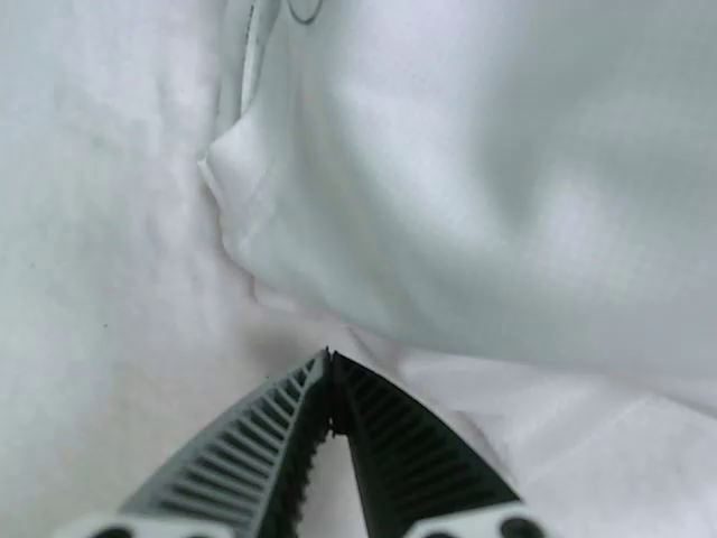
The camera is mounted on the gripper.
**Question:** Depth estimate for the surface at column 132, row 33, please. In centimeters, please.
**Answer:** about 18.3 cm

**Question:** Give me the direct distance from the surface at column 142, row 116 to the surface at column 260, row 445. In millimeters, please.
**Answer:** about 129 mm

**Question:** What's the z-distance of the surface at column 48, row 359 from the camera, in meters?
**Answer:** about 0.164 m

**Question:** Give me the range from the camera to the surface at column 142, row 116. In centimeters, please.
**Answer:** about 17.6 cm

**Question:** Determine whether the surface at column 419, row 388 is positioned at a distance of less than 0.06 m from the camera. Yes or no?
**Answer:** no

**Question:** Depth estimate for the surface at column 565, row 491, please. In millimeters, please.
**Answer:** about 129 mm

